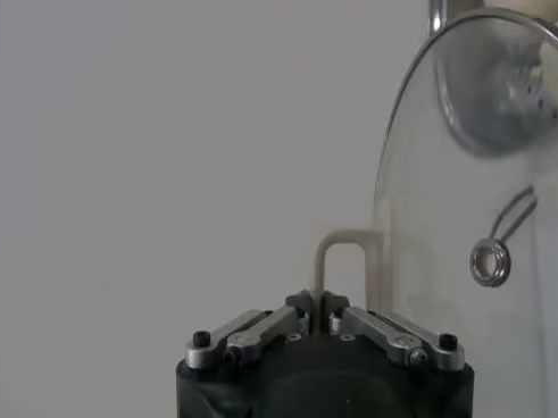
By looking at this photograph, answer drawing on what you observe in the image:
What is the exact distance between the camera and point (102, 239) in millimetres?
523

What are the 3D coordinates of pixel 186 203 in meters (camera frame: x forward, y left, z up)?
(0.522, 0.127, 0.007)

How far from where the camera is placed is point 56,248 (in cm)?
52.4

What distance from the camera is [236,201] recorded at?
0.518 metres

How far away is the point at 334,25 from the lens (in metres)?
0.548

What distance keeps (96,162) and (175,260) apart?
176mm

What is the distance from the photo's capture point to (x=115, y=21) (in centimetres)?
54.5

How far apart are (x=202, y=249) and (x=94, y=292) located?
0.159m

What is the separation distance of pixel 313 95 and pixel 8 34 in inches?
17.44

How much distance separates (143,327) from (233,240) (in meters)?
0.171

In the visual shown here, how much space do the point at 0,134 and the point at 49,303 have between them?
0.246 m

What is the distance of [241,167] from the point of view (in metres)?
0.523

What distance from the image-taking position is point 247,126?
0.529 metres

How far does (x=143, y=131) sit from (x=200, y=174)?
0.101 meters

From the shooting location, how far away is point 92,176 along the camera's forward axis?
527 millimetres

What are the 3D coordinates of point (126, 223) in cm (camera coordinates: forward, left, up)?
(52.2, 20.9, -2.0)

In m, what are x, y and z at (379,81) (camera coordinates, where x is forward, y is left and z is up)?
(0.541, -0.147, 0.187)

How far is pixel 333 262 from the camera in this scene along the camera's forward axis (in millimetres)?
522
